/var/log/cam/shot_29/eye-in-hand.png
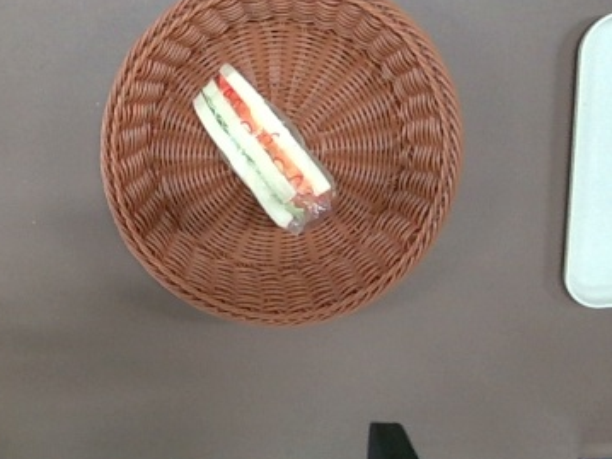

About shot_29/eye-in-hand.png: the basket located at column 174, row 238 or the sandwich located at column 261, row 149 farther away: The basket.
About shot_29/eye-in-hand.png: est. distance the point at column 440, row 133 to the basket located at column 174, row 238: 24.2 cm.
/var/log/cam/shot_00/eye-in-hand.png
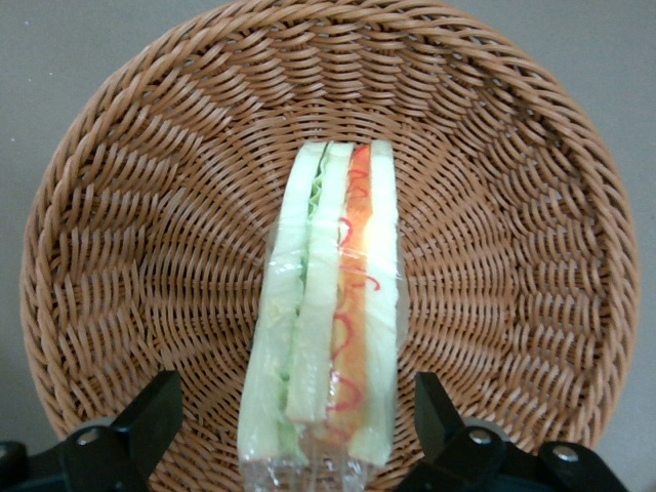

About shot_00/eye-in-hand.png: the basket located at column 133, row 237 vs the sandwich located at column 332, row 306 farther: The basket.
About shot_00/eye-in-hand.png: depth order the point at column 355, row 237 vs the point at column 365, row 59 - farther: The point at column 365, row 59.
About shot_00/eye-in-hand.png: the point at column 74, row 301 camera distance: 19.6 cm.
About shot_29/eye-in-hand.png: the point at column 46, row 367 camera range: 62.1 cm.
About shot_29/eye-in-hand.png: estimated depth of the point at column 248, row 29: 54.9 cm.
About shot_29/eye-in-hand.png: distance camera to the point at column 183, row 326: 62.5 cm.
